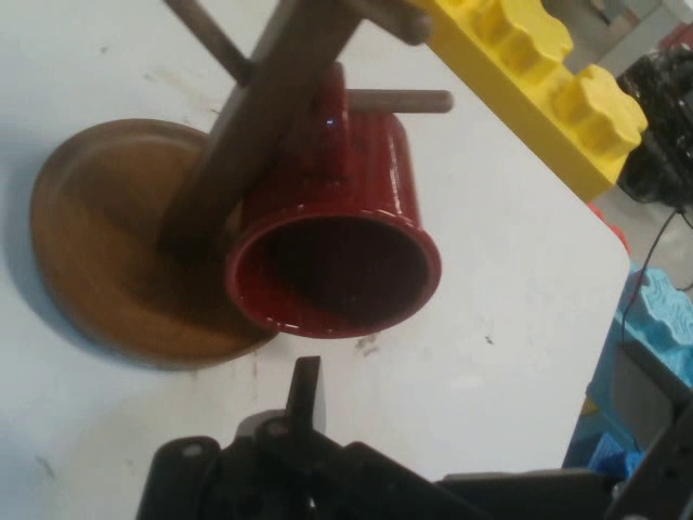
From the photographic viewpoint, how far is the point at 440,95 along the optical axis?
10.49 inches

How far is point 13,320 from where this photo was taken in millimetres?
299

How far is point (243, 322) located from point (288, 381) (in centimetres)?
4.3

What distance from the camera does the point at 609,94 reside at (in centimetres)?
88.7

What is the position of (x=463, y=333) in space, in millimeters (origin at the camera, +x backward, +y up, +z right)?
(-452, -51, 80)

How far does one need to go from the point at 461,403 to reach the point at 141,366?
20.3 centimetres

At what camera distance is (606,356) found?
40.05 inches

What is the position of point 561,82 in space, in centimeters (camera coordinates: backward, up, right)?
(-92.4, 24.7, 29.9)

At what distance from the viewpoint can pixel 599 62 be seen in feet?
4.225

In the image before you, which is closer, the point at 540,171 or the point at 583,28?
the point at 540,171

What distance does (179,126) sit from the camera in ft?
1.249

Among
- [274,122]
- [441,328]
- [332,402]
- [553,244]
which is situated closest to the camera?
[274,122]

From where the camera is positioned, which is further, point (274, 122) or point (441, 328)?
point (441, 328)

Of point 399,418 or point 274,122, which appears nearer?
point 274,122

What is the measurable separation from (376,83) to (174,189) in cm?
23.6

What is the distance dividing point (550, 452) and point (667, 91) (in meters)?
1.641

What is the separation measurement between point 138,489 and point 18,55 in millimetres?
247

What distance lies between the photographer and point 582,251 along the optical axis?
579mm

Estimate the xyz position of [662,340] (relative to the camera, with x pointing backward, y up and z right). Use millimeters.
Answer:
(-987, -121, 469)

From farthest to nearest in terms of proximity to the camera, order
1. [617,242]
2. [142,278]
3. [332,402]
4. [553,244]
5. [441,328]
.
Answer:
[617,242] > [553,244] > [441,328] > [332,402] > [142,278]

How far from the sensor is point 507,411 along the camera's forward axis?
1.436 feet

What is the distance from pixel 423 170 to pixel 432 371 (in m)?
0.173

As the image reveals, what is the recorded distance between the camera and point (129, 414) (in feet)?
1.004
